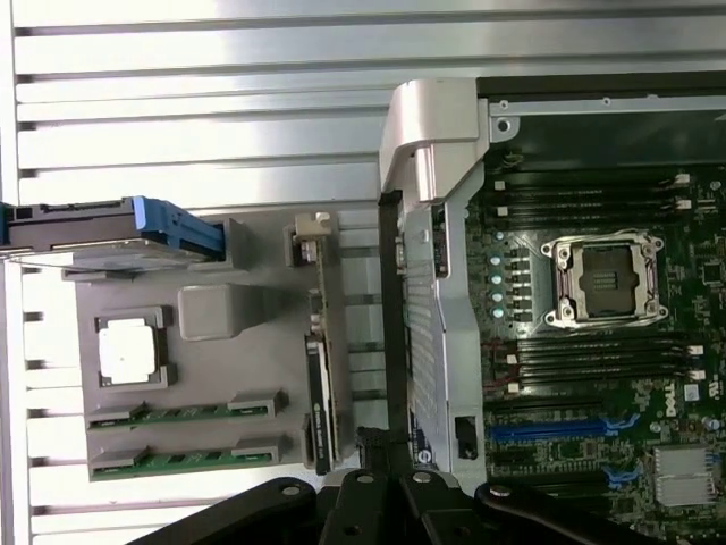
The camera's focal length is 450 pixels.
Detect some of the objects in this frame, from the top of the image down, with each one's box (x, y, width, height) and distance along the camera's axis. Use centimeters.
silver computer case: [380, 73, 346, 419]; 20.9 cm
green computer motherboard: [466, 166, 260, 377]; 35.8 cm
green RAM stick: [88, 404, 181, 25]; 34.6 cm
green RAM stick: [92, 450, 181, 30]; 34.2 cm

